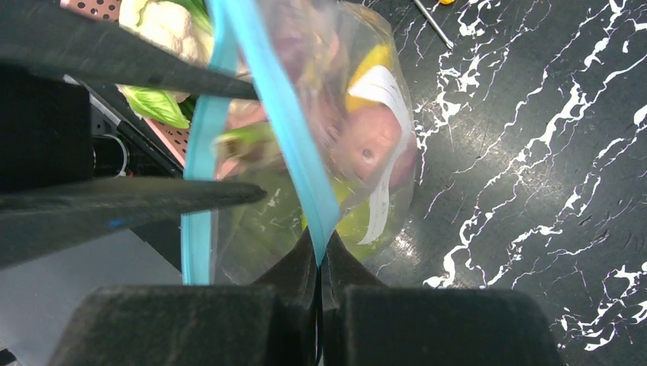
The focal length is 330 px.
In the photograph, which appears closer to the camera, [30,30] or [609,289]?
[30,30]

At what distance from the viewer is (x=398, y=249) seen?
38.8cm

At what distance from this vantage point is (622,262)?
0.327 m

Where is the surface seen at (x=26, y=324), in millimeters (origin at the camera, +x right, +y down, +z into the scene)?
(-532, 247, 586)

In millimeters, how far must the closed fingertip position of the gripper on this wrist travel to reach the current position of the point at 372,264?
267

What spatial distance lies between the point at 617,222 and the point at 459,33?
0.248 metres

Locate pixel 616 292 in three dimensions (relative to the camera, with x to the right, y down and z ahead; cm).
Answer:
(29.6, 10.7, 33.1)

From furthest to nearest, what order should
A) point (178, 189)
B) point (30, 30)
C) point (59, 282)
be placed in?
point (59, 282) > point (178, 189) > point (30, 30)

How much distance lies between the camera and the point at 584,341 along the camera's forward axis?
34.3 centimetres

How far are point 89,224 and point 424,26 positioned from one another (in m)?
0.365

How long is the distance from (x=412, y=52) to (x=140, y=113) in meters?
0.291

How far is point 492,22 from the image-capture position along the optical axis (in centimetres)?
33.7

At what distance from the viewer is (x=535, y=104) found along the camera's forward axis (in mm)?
334

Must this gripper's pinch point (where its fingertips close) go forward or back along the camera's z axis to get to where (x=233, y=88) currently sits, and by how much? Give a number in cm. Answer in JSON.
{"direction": "back", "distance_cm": 3.6}

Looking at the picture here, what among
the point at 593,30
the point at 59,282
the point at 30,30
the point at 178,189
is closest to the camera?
the point at 30,30

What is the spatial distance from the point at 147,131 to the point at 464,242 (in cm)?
45.0

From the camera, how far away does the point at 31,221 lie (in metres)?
0.087

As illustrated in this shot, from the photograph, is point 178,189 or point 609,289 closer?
point 178,189

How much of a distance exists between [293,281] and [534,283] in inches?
14.34

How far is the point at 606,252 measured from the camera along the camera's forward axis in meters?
0.330

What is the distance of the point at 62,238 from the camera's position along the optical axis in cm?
9.2

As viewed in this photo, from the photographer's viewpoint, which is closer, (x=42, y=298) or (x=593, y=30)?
(x=593, y=30)

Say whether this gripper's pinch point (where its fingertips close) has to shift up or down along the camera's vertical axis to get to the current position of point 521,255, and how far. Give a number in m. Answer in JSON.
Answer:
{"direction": "down", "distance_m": 0.055}

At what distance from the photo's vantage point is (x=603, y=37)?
0.313m

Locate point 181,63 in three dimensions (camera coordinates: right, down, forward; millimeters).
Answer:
(-43, -38, 100)

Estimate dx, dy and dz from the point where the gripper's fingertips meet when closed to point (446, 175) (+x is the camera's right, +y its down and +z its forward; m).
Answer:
(0.137, -0.031, 0.215)

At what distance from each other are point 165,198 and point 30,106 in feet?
0.198
